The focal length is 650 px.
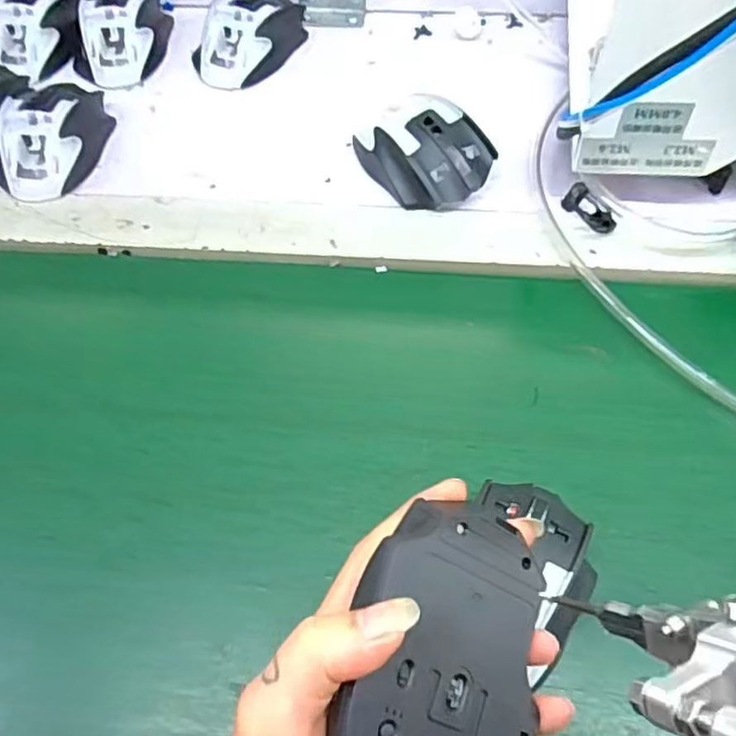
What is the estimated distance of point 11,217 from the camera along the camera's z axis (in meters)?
0.475

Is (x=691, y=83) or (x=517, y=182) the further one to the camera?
(x=517, y=182)

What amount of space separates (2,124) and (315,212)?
0.236 meters

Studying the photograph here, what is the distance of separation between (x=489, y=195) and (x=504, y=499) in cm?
24.1

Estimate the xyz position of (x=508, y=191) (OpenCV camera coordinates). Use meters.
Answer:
(0.100, -0.125, 0.487)

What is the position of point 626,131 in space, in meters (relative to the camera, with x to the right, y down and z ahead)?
(0.162, -0.146, 0.430)

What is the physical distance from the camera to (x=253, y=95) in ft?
1.813

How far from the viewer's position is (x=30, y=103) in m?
0.495

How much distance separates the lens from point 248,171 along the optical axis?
498 mm

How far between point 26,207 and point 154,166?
0.096 metres

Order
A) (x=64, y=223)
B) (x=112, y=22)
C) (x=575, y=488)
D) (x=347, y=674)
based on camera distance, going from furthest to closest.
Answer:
(x=112, y=22)
(x=64, y=223)
(x=575, y=488)
(x=347, y=674)

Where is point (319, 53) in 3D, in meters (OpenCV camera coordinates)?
(-0.042, -0.266, 0.585)

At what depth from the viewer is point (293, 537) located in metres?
0.348

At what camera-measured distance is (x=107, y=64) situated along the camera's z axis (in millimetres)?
556

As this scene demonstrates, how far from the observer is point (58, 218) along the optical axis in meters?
0.472

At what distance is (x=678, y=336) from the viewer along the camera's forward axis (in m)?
0.567

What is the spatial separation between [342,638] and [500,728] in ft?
0.239

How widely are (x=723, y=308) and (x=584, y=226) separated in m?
0.175

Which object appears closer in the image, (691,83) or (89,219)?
(691,83)

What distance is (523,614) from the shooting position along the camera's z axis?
0.748ft

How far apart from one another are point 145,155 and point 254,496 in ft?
0.968

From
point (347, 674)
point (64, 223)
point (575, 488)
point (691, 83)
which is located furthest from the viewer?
point (64, 223)
